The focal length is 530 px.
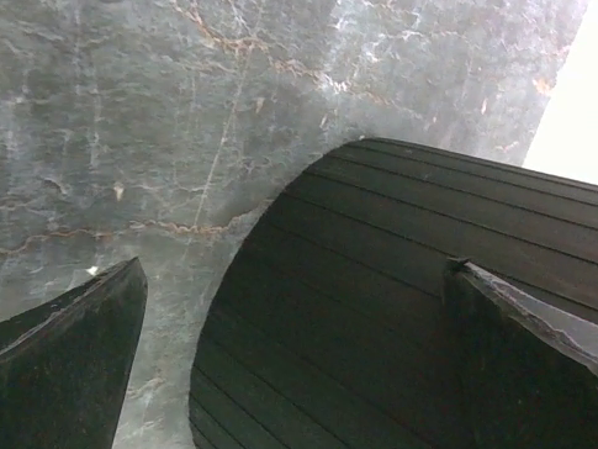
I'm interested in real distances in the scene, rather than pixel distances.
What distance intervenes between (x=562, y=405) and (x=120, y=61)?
0.123 meters

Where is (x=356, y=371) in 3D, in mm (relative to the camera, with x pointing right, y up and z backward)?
(17, -43, -157)

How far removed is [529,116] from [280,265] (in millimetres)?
329

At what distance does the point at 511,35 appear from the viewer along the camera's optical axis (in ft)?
1.107

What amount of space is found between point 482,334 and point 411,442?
0.042m

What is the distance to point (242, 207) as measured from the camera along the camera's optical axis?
0.193 m

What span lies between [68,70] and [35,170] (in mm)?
25

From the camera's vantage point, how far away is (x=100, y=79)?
133 mm

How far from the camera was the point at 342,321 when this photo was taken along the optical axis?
16.6 cm

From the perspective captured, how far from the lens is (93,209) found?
145 millimetres

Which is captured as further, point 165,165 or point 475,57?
point 475,57

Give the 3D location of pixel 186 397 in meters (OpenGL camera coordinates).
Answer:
(-0.044, -0.067, -0.208)

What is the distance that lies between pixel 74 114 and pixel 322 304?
9.2 cm

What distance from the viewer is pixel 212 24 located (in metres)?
0.153

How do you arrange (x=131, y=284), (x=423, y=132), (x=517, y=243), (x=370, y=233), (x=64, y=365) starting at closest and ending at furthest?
(x=64, y=365) → (x=131, y=284) → (x=517, y=243) → (x=370, y=233) → (x=423, y=132)

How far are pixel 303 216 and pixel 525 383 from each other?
11.1 centimetres

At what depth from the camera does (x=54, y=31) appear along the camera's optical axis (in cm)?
12.0

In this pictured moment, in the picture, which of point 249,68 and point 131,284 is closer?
point 131,284

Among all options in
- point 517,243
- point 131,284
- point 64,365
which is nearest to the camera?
point 64,365

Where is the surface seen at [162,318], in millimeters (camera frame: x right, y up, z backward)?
(-46, -32, -182)

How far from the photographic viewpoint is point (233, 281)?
0.643 ft

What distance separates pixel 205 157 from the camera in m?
0.170

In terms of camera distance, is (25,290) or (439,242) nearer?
(25,290)
